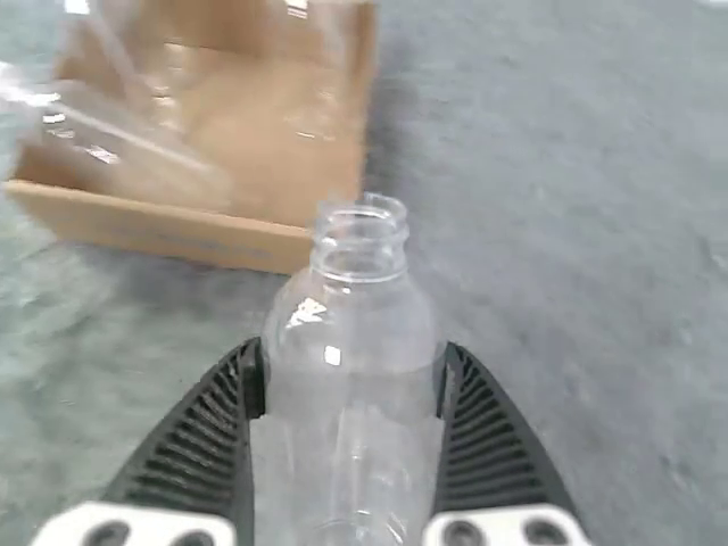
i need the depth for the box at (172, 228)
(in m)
Its depth is about 0.245 m.

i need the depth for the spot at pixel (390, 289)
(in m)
Its depth is about 0.127 m.

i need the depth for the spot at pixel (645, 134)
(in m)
Its depth is about 0.316 m.

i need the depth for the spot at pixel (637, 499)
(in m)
Its depth is about 0.239 m.

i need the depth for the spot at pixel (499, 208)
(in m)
Its depth is about 0.294 m.

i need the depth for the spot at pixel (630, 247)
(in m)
Its depth is about 0.287 m.

